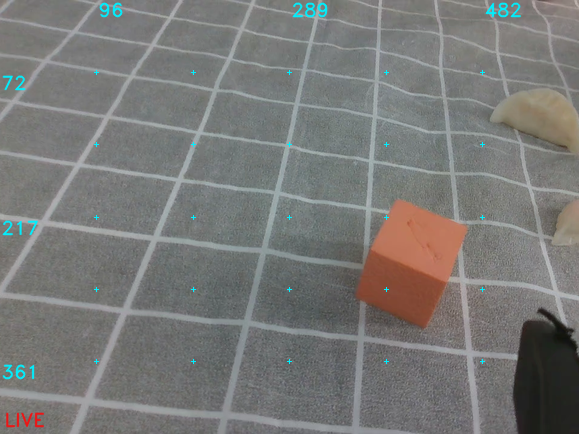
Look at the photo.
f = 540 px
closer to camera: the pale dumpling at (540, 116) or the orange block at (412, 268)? the orange block
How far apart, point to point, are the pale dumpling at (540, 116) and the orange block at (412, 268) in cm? approx. 18.9 cm
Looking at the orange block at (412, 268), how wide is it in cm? approx. 3.4 cm
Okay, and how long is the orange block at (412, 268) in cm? approx. 4.8 cm
